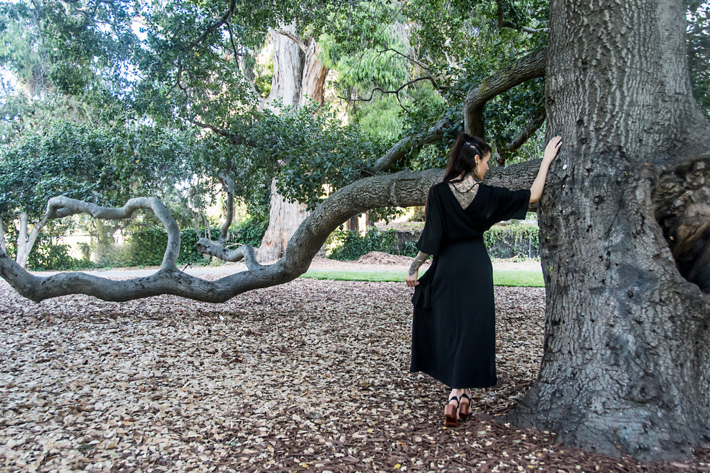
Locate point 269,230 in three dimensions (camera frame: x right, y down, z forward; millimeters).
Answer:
(-2782, -180, 15227)

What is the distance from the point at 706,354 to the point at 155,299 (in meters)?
7.17

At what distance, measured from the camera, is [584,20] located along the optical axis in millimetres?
2658

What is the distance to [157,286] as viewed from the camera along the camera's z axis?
18.3 ft

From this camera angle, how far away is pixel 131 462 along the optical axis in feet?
7.79

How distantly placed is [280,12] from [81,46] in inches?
108

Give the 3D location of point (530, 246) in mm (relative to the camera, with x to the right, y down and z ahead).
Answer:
(6124, 362, 16328)

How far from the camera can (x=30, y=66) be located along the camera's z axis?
13.5 m

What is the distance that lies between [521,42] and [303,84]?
10.5 meters

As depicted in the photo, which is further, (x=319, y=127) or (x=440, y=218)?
(x=319, y=127)

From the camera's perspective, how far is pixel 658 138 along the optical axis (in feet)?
8.37

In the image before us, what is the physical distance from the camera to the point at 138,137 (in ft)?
24.5

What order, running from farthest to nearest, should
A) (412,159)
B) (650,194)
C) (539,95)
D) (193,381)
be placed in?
(412,159), (539,95), (193,381), (650,194)

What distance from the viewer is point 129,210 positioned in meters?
6.11

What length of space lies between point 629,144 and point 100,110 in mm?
7721

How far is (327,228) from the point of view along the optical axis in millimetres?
5129

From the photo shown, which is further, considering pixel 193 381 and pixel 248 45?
pixel 248 45

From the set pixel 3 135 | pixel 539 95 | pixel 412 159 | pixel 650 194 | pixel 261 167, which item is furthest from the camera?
pixel 3 135

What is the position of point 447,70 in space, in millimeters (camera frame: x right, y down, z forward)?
(1118, -2001, 5660)

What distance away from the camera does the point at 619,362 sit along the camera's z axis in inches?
94.2

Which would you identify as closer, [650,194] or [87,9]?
[650,194]

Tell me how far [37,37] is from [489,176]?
7.55 metres

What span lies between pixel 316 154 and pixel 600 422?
4282 mm
